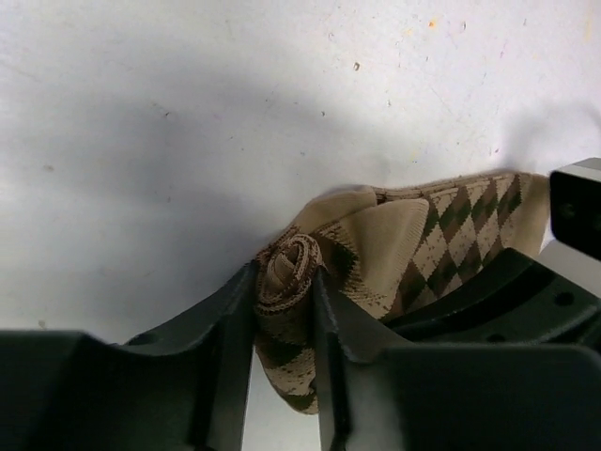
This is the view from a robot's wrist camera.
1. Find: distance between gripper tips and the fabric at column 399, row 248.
2.2 inches
